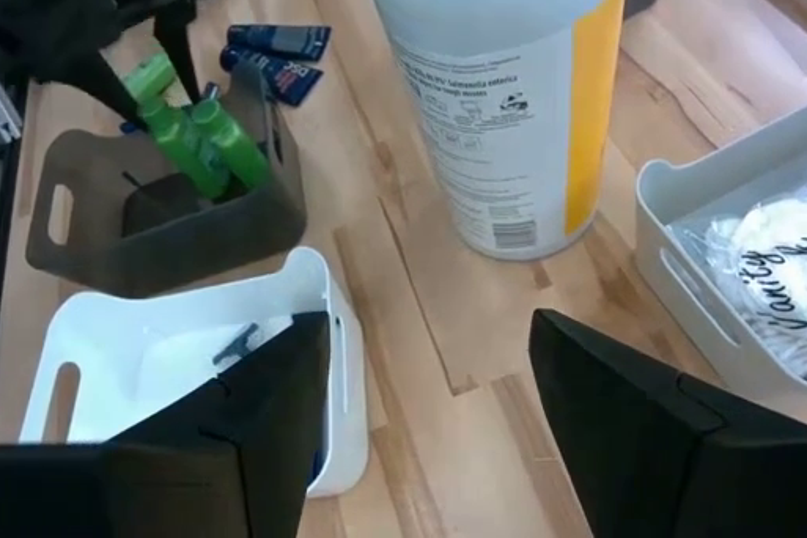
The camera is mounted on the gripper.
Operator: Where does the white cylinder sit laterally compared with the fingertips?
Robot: From here, 29 millimeters right.
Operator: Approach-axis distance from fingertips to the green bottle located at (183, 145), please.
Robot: Close to 302 millimeters.
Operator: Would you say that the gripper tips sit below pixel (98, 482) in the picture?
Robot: No.
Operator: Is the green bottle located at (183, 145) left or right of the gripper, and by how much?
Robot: I'd say 172 millimeters left.
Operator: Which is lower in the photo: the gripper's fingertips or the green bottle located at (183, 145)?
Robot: In the photo, the gripper's fingertips appear lower than the green bottle located at (183, 145).
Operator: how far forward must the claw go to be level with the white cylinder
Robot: Around 108 millimeters forward.
